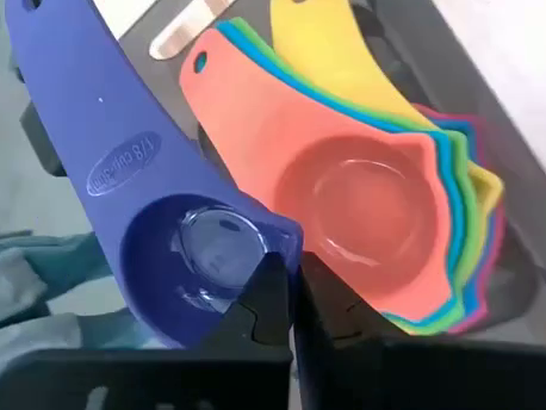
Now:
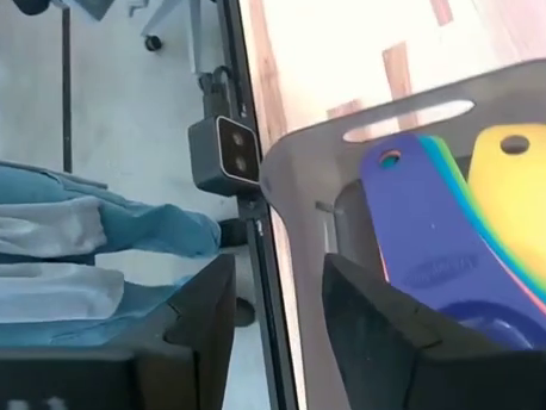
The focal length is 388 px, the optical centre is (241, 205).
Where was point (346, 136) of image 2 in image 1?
[153, 52]
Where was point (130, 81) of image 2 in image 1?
[18, 121]
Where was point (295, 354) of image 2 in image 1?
hidden
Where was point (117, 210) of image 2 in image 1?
[47, 252]
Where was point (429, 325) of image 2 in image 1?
on the gripper
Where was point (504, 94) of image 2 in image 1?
out of view
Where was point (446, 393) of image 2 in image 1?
on the gripper
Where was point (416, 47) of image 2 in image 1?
out of view
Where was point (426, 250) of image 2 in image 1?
[252, 127]
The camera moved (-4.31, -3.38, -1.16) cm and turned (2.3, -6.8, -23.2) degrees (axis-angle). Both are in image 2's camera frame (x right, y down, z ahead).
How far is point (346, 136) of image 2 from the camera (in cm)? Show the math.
Same point in image 1: (153, 52)
Lens distortion: small
With the camera's turn undone = (153, 52) rotated by (-2.3, 6.8, 23.2) degrees = (262, 58)
Disparity in x = 262 - 346 = -84 px
Pixels from centre = 262 - 241 = 21 px
Depth = (focal length * move right - pixels from centre * move ahead) / disparity = (388 * (-4.31) - 21 * (-1.16)) / (-84) = (-1672.28 - (-24.36)) / (-84) = -1647.92 / (-84) = 19.6 cm
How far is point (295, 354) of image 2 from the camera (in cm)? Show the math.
Same point in image 1: hidden, so can't triangulate
Depth by eye ~ 25.8 cm
